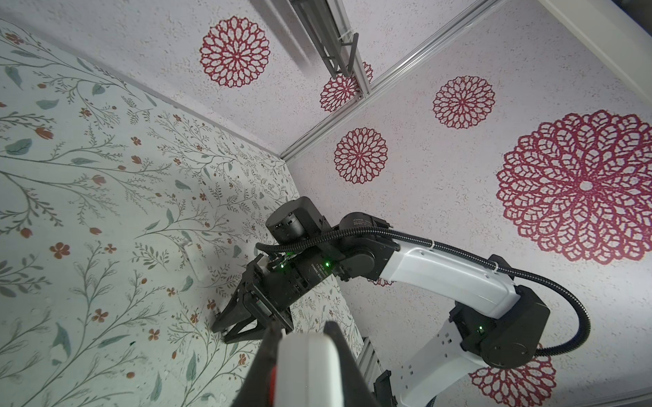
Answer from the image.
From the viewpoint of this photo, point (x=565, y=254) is 695 mm away.
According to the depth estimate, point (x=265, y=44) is 558 mm from the camera.
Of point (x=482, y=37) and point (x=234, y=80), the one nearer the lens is point (x=234, y=80).
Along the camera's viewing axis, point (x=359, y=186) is 899 mm out.
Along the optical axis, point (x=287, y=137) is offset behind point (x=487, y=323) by 557 mm.
